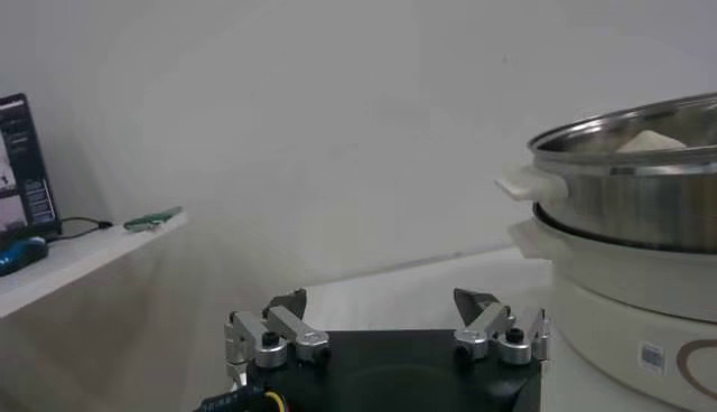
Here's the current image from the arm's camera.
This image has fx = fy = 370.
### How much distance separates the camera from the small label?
28.3 centimetres

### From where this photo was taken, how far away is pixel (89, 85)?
66.2 centimetres

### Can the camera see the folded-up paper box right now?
no

